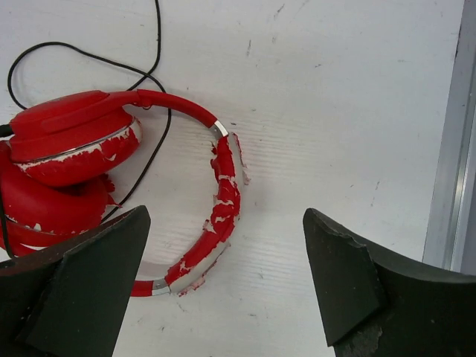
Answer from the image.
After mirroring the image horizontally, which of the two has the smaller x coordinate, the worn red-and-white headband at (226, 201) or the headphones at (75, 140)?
the worn red-and-white headband

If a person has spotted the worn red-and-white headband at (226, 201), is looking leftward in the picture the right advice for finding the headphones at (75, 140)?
yes

